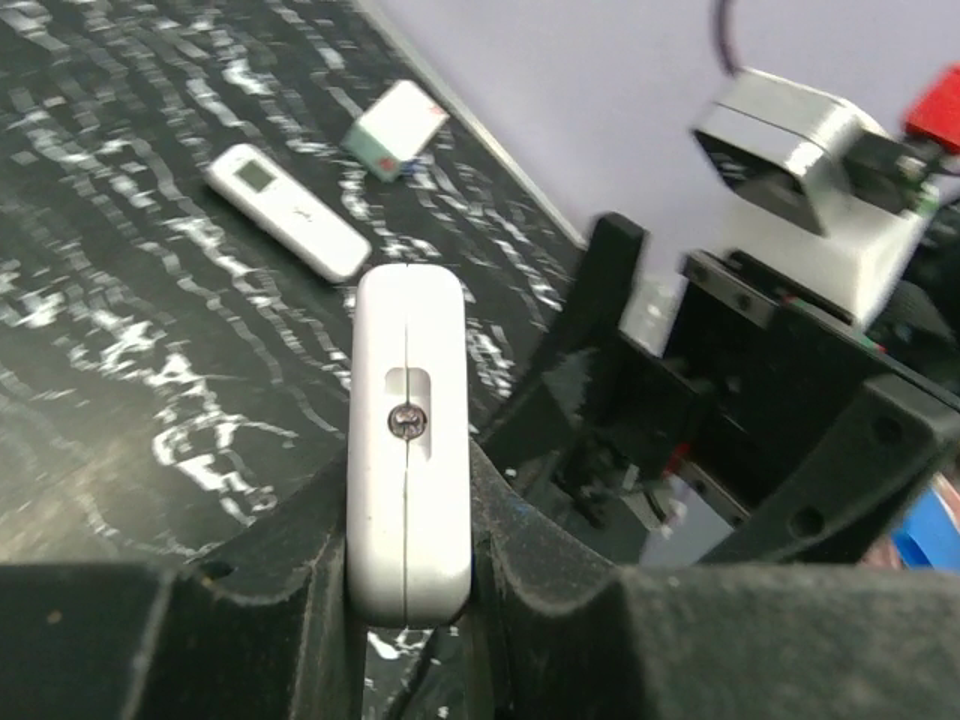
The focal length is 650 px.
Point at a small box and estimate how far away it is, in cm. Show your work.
Position in the image: (396, 126)
Opposite edges: (371, 108), (420, 152)
Size in pixels = sqrt((420 - 371)^2 + (152 - 108)^2) = 66 px
Actual size ≈ 6.1 cm
Distance = focal length * actual size / size in pixels = 650 * 6.1 / 66 = 60.1 cm
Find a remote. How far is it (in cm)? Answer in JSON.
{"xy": [246, 179], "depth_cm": 49.5}
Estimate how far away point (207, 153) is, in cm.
51.2
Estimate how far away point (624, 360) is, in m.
0.27
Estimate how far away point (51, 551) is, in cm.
33.1
